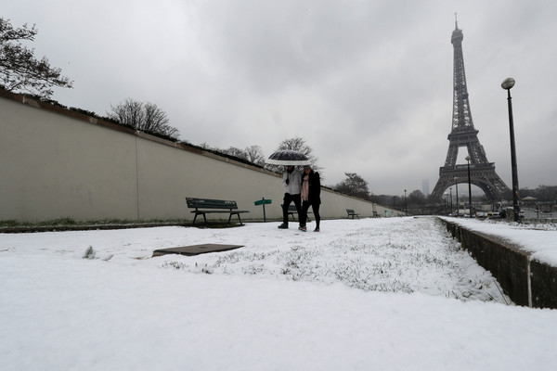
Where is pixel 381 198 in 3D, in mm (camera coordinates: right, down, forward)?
(27349, 3341, 76688)

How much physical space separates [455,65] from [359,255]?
7592 cm

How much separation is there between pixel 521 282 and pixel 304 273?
1.41 meters

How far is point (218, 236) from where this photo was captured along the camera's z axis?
6.02 metres

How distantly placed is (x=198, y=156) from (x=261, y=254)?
8.68 meters

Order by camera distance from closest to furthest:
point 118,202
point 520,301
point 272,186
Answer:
point 520,301
point 118,202
point 272,186

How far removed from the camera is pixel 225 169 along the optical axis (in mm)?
12578

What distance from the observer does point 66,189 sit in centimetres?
718

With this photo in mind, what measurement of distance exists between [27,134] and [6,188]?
4.30 ft

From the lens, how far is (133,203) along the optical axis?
866 centimetres

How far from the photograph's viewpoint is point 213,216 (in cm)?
1155

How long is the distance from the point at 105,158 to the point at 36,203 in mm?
1982

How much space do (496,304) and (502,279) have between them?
26.0 inches

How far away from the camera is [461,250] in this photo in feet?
13.5

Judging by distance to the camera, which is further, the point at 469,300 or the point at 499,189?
the point at 499,189

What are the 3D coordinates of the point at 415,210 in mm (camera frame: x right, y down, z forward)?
(37786, 6789, 79375)

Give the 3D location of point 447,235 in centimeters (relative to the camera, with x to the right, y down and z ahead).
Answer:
(401, 118, 681)

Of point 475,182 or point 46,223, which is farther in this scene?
point 475,182

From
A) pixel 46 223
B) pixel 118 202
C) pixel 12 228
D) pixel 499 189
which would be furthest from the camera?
pixel 499 189

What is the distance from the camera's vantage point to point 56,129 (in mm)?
7137

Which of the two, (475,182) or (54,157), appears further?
(475,182)

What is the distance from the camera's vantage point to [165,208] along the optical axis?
9633 millimetres

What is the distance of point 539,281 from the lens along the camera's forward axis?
1.48 meters
